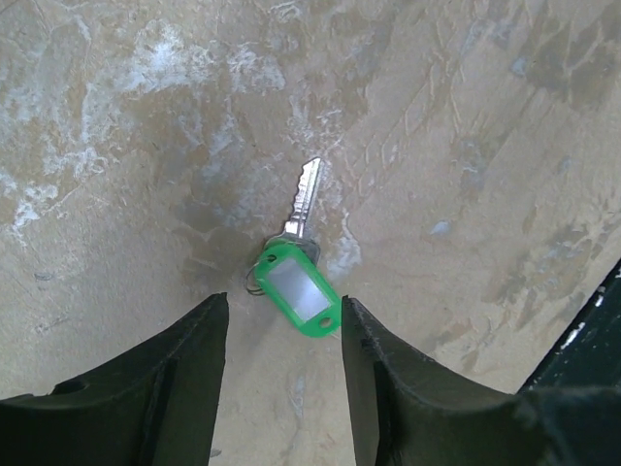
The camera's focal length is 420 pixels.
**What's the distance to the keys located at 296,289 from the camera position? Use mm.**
Approximately 172 mm.

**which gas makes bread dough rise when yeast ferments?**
carbon dioxide

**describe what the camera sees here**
A key with a green plastic tag lies on a worn, mottled tan surface, with two black gripper fingers on either side at the bottom of the view.

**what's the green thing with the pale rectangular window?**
It's a plastic key tag.

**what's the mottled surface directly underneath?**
a key with a green tag

